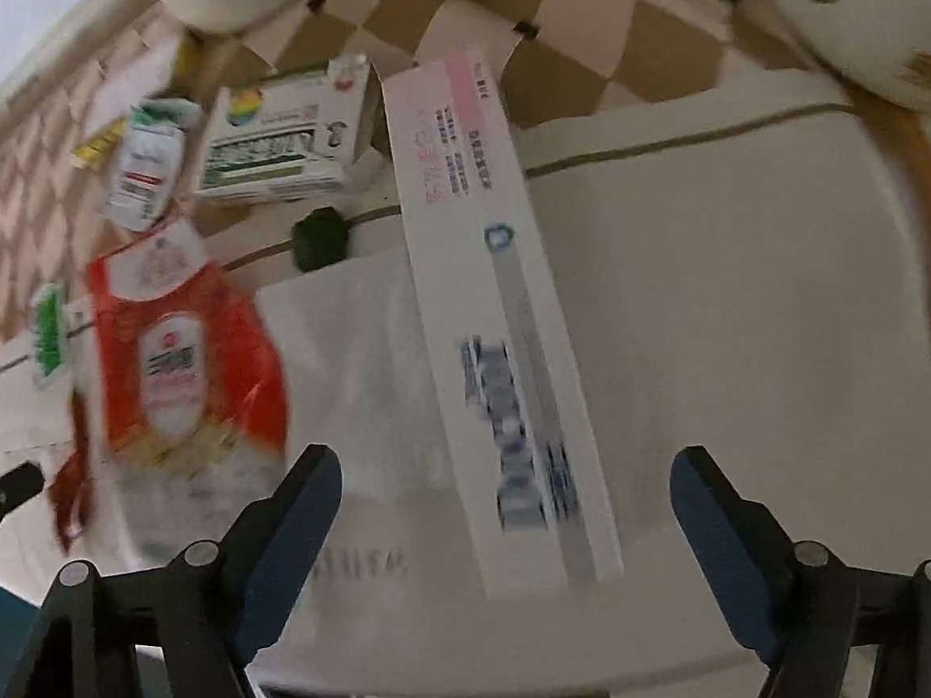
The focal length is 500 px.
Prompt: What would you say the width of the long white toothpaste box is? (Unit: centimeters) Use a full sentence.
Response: For the long white toothpaste box, the width is 4.7 centimeters.

